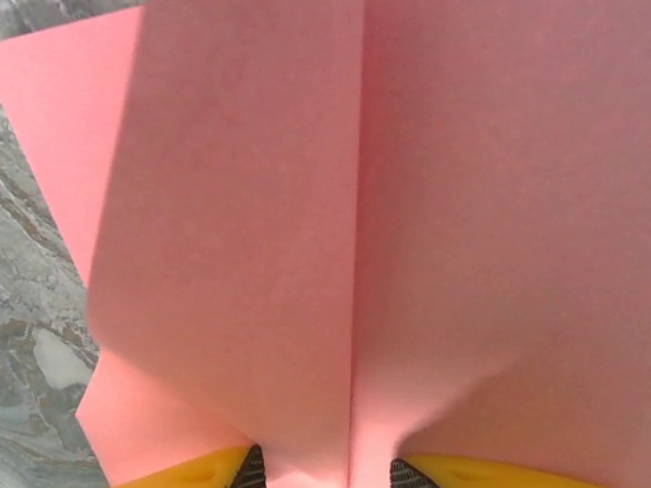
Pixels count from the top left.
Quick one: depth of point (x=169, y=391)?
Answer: 10.6 cm
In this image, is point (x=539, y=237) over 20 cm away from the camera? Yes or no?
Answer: No
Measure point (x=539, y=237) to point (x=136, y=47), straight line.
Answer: 5.9 cm
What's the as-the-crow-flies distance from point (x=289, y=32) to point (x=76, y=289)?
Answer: 7.2 cm
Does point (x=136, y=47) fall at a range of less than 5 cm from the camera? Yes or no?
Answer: No
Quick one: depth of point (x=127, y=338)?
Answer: 10.5 cm
